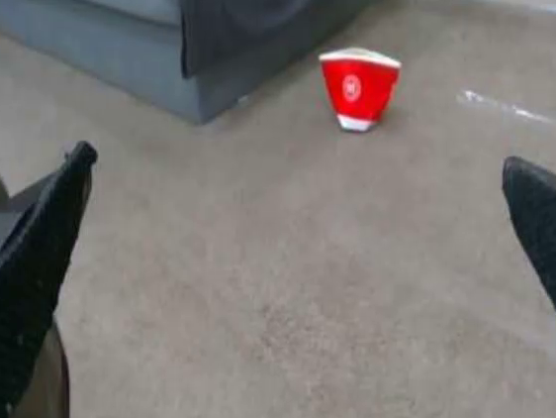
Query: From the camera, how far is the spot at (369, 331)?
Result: 610 mm
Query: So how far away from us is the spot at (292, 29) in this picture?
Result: 1098 mm
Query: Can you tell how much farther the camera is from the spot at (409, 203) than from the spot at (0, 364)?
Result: 680 mm
